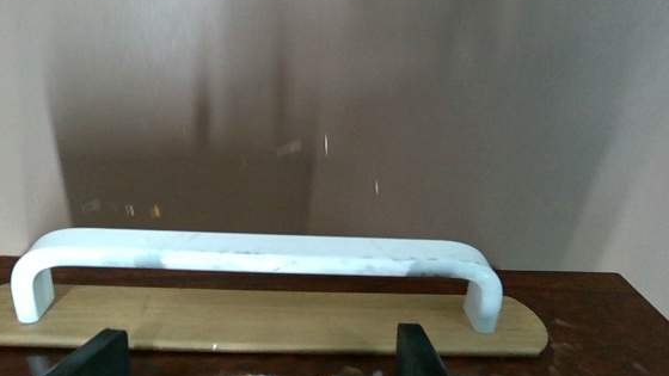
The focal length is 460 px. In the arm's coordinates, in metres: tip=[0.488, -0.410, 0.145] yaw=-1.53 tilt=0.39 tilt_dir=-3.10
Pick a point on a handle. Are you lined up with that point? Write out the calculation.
Handle: at (73, 246)
Where the gripper would land: (261, 334)
Offset right in the picture ~ -0.067 m
Offset up in the picture ~ 0.028 m
Picture right, in the arm's axes = (cos(yaw), sin(yaw)) = (cos(-1.53), sin(-1.53)) = (0.041, -0.999)
Picture up, in the arm's axes = (-sin(yaw), cos(yaw)) = (0.999, 0.041)
Move = offset right * picture right + offset up * picture up = -0.067 * (0.041, -0.999) + 0.028 * (0.999, 0.041) = (0.025, 0.068) m
Goal = tip + move = (0.488, -0.410) + (0.025, 0.068) = (0.513, -0.342) m
Distance to move = sqrt(0.025**2 + 0.068**2) = 0.072 m
Lined up (within 0.02 m)? 0.072 >= 0.02, so no
